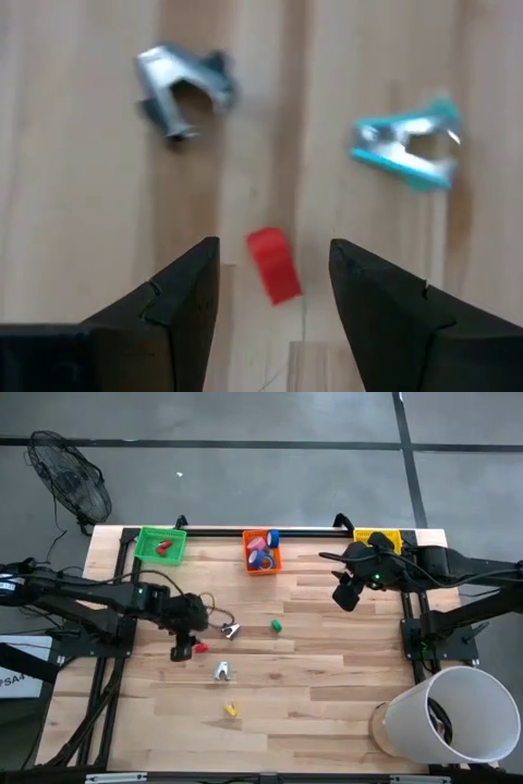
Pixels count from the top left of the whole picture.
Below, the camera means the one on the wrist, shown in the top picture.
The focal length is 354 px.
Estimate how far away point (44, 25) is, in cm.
19.0
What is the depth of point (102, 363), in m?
0.037
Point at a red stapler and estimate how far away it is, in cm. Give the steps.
Position in the image: (273, 264)
Opposite edges: (261, 228), (290, 299)
Apparent size = sqrt((290 - 261)^2 + (299 - 228)^2) = 77 px
Physical size ≈ 3.9 cm
Distance = focal length * physical size / apparent size = 354 * 3.9 / 77 = 17.9 cm
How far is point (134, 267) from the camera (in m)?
0.188
